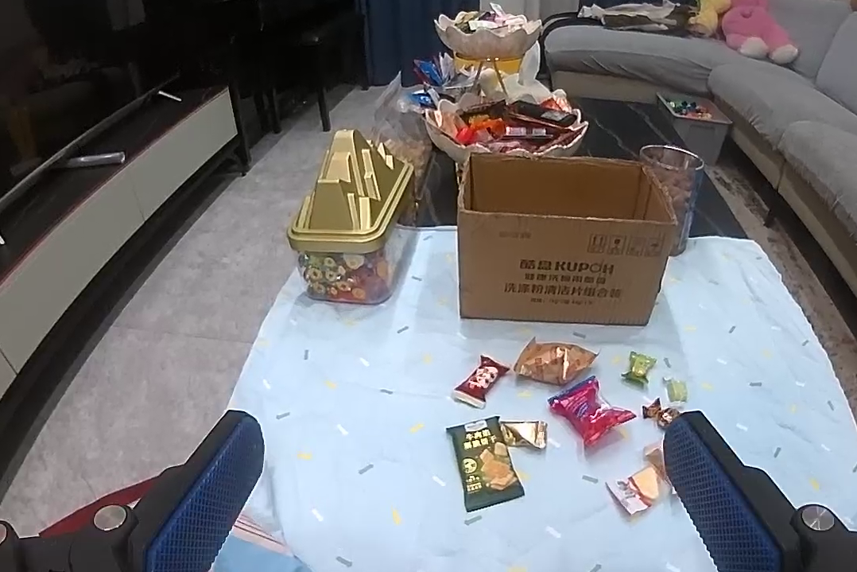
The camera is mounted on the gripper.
* **distant one of the pink packet near <587, 412>, the open cardboard box:** the open cardboard box
* **deeper object, the green packet near <484, 464> vs the red packet near <480, 378>:** the red packet
* **the green packet near <484, 464> width estimate:** 48 millimetres
